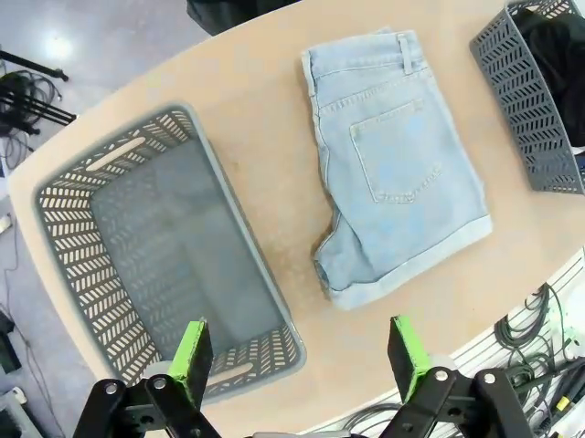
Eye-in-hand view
[request] Distance between the surface at 260,37 and the pale light-blue shorts at 393,168 please
[reply] 26.1 cm
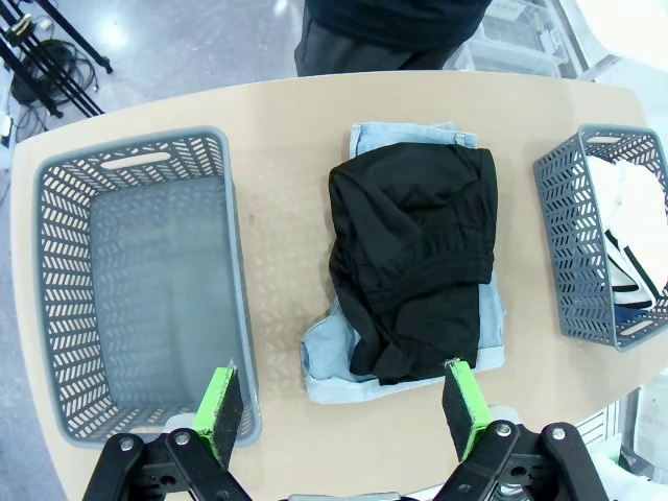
[request] Distance between the surface at 146,251 and the pale denim shorts at 329,370 please
[reply] 26.5 cm
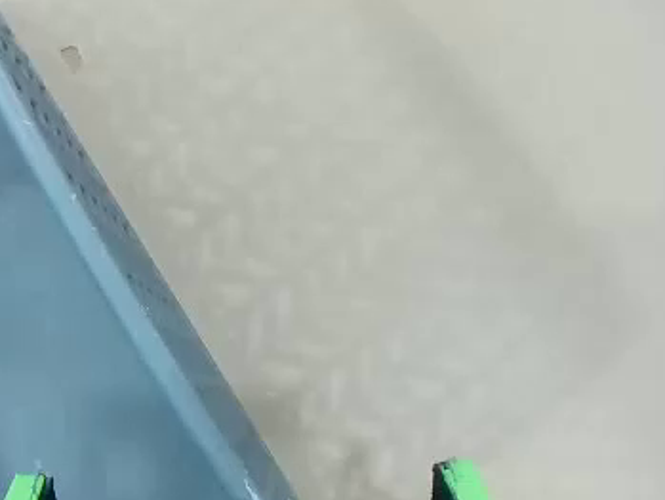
[request] Distance between the surface at 515,462 and the surface at 380,105 please
[reply] 14.5 cm
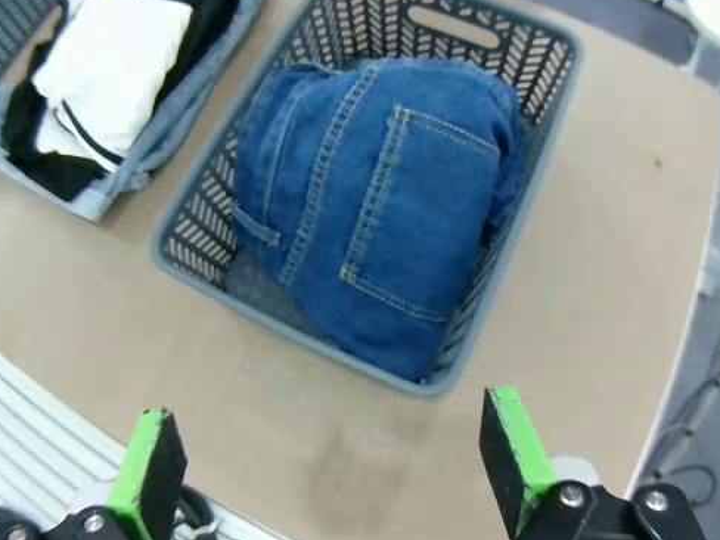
[request] Distance between the dark blue denim at 378,204 and the pale denim shorts at 226,39 please
[reply] 29.1 cm
